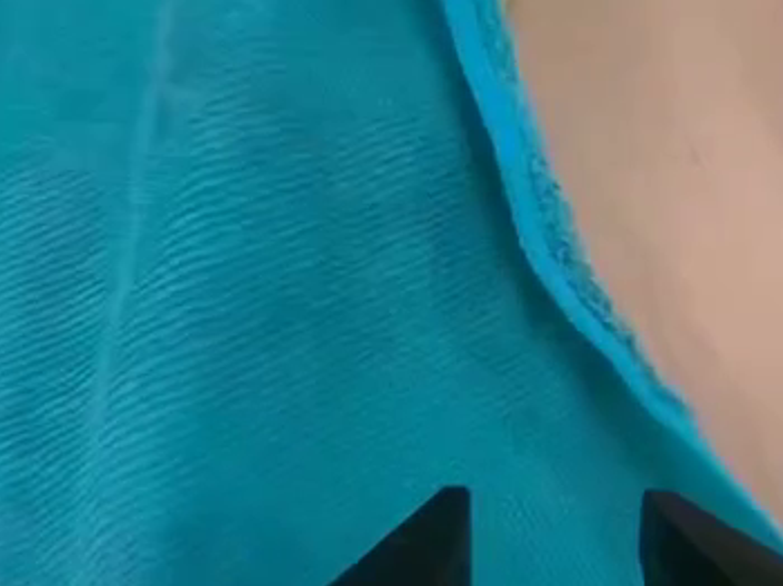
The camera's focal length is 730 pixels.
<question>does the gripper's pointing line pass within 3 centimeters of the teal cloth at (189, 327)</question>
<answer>No.</answer>
